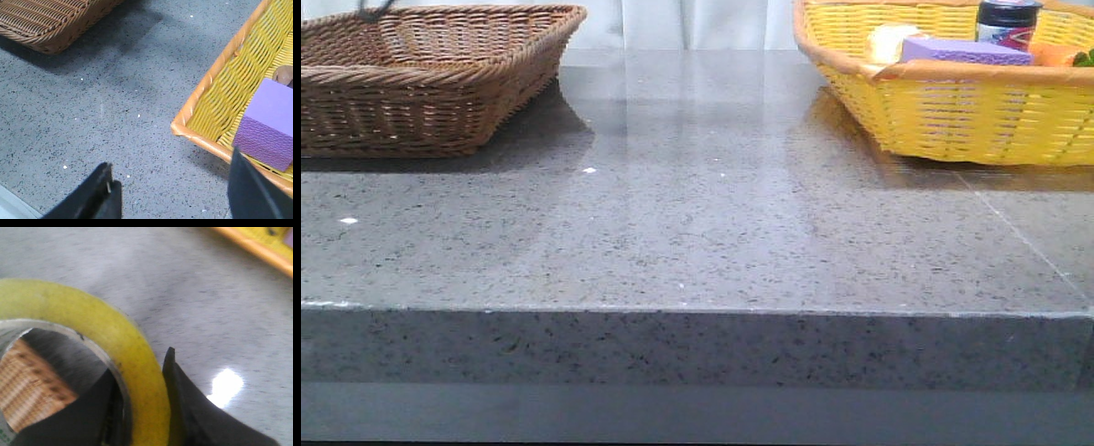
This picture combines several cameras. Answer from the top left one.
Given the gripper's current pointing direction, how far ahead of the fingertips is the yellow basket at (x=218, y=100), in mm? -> ~225 millimeters
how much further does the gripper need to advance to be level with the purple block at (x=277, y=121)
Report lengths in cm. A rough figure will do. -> ~17 centimeters
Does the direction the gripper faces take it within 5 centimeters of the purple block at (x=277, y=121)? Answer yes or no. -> No
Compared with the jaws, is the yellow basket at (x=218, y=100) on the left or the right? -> Right
